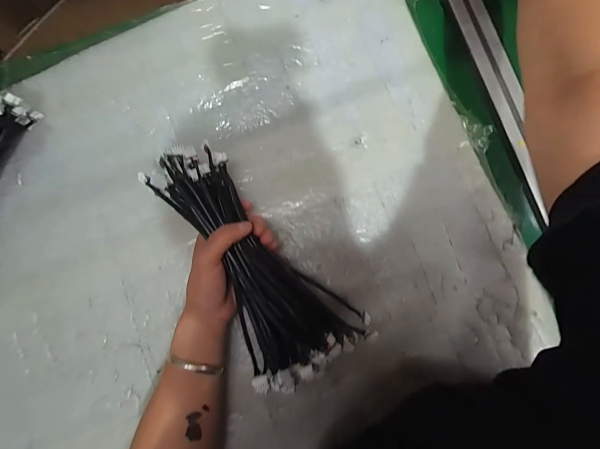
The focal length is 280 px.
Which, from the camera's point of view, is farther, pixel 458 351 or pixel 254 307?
pixel 458 351

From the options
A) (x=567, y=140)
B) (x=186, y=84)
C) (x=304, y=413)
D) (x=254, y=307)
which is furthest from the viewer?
(x=186, y=84)

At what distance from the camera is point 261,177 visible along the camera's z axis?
0.335 meters

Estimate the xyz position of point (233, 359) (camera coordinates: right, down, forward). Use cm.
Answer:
(-7.4, 15.0, 31.5)

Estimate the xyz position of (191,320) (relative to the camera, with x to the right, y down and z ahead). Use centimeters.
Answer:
(-10.5, 9.3, 27.6)

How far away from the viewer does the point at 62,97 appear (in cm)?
34.3

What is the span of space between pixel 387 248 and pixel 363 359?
12.8 cm

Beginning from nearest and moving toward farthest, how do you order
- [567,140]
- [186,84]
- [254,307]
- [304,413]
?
[567,140] → [254,307] → [304,413] → [186,84]

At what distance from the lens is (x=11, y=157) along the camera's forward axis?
1.103 ft

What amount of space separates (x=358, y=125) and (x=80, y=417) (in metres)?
0.459

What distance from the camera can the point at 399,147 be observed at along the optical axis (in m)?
0.339

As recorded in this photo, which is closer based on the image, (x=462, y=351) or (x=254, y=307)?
(x=254, y=307)

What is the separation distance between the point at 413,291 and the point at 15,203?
479 millimetres

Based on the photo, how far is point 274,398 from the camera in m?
0.322

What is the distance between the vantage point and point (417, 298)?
1.074ft

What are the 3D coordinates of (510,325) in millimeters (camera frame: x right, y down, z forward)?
(241, 116, 325)

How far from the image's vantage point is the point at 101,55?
356 millimetres

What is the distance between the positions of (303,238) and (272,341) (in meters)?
0.116

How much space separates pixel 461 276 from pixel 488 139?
0.170 metres

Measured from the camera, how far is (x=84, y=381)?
0.322m

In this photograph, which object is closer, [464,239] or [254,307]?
[254,307]

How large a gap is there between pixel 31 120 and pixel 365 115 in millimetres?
404

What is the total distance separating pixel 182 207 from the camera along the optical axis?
0.924ft
